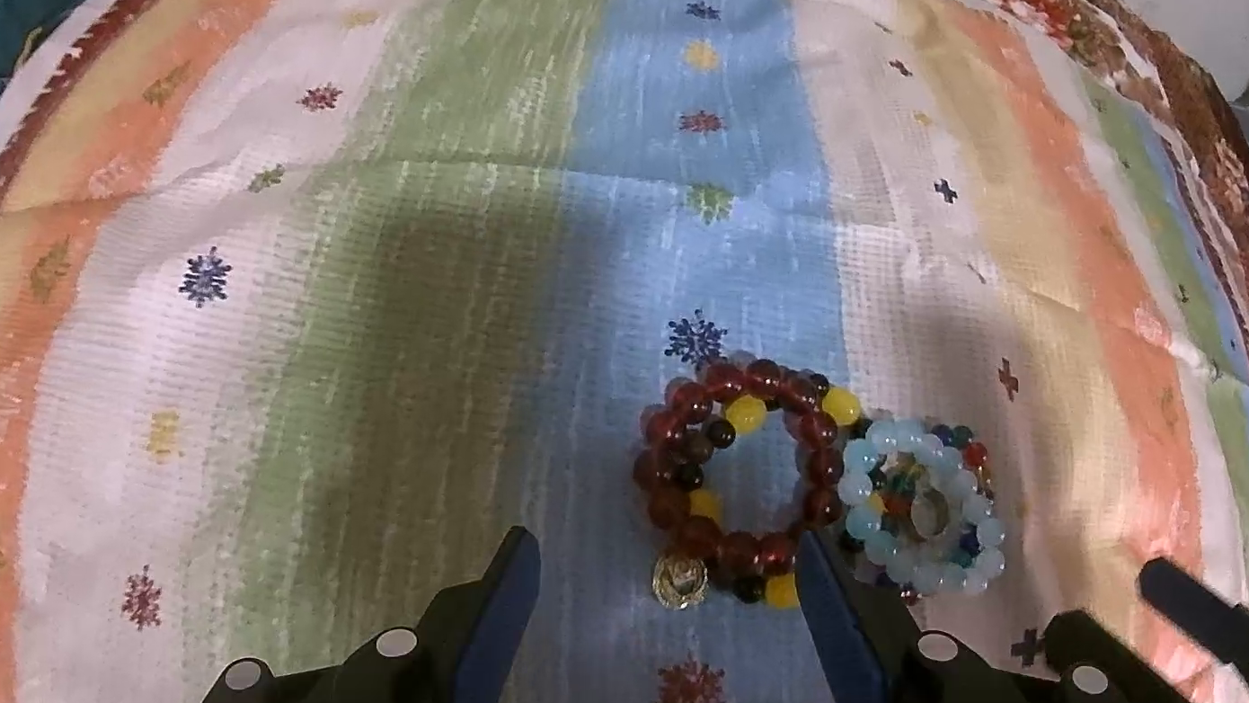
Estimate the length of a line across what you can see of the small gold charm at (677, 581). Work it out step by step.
Physical span: about 1.7 cm
Opposite edges: (652, 577), (706, 587)
Span in pixels = sqrt((706 - 652)^2 + (587 - 577)^2) = 55 px
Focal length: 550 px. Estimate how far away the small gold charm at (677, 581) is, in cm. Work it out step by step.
Distance = focal length * physical span / span in pixels = 550 * 1.7 / 55 = 17.0 cm
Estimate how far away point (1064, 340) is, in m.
0.23
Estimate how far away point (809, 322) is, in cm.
20.2
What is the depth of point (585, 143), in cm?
21.0
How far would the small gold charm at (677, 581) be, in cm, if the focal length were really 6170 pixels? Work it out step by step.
Distance = focal length * physical span / span in pixels = 6170 * 1.7 / 55 = 190.7 cm
